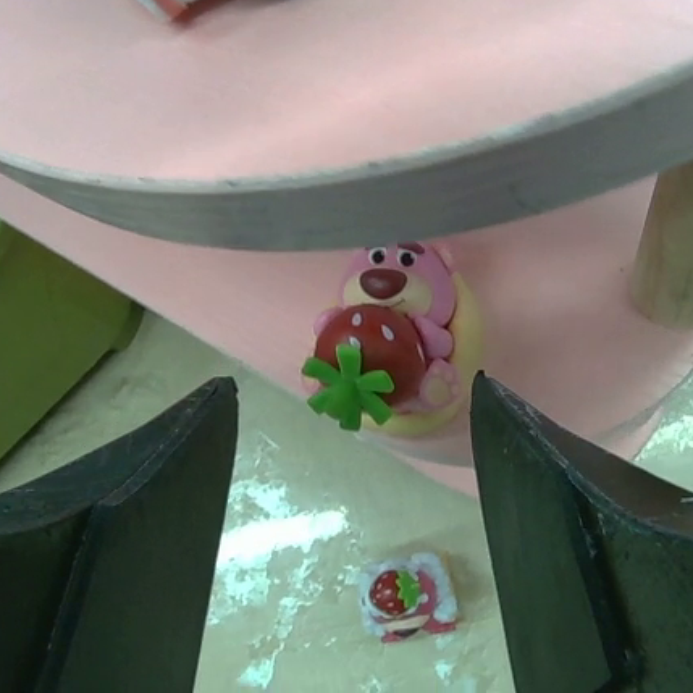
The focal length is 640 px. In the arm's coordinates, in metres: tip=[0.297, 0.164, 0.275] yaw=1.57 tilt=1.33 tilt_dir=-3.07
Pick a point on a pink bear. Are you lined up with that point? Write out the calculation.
Pink bear: at (403, 277)
Where the gripper would land if lowered vertically: (350, 391)
Offset right in the image ≈ 0.008 m
Offset up in the image ≈ 0.044 m
Image right, in the arm's axes = (cos(yaw), sin(yaw)) = (cos(1.57), sin(1.57)) = (0.001, 1.000)
Image up, in the arm's axes = (-sin(yaw), cos(yaw)) = (-1.000, 0.001)
Move = offset right × image right + offset up × image up = 0.008 × (0.001, 1.000) + 0.044 × (-1.000, 0.001) = (-0.044, 0.008) m
Target = tip + move = (0.297, 0.164) + (-0.044, 0.008) = (0.253, 0.172) m
Length of the move = √((-0.044)² + 0.008²) = 0.045 m
Lined up (within 0.02 m)? 0.045 ≥ 0.02, so no
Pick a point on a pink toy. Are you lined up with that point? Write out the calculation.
Pink toy: at (406, 595)
Where the gripper would land if lowered vertically: (350, 391)
Offset right in the image ≈ -0.036 m (measured in the arm's xy plane; from this camera angle, the point appears right of the landing spot)
Offset up in the image ≈ -0.038 m
Image right, in the arm's axes = (cos(yaw), sin(yaw)) = (cos(1.57), sin(1.57)) = (0.001, 1.000)
Image up, in the arm's axes = (-sin(yaw), cos(yaw)) = (-1.000, 0.001)
Move = offset right × image right + offset up × image up = -0.036 × (0.001, 1.000) + (-0.038) × (-1.000, 0.001) = (0.038, -0.036) m
Target = tip + move = (0.297, 0.164) + (0.038, -0.036) = (0.335, 0.128) m
Length of the move = √(0.038² + (-0.036)²) = 0.052 m
Lined up (within 0.02 m)? 0.052 ≥ 0.02, so no
